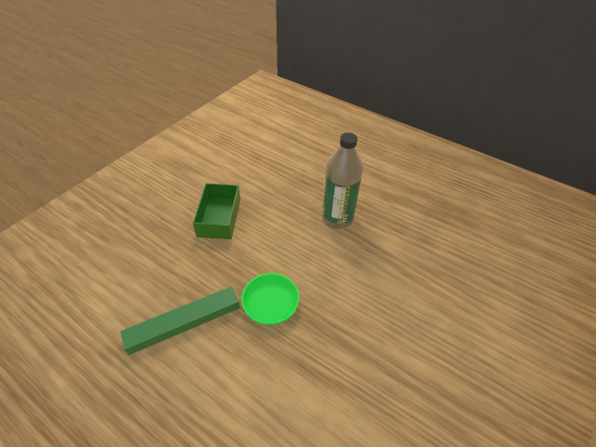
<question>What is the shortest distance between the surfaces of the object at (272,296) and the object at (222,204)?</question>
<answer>12 centimeters</answer>
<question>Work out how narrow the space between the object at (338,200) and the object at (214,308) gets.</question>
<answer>24 centimeters</answer>
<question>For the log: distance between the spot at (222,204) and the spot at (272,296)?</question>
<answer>26 centimeters</answer>
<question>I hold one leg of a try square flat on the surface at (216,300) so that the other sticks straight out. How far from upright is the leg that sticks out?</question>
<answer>0 degrees</answer>
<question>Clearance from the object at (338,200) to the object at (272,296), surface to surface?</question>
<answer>16 centimeters</answer>
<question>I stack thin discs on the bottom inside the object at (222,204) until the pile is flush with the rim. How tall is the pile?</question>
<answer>4 centimeters</answer>
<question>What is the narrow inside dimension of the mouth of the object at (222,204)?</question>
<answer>7 centimeters</answer>
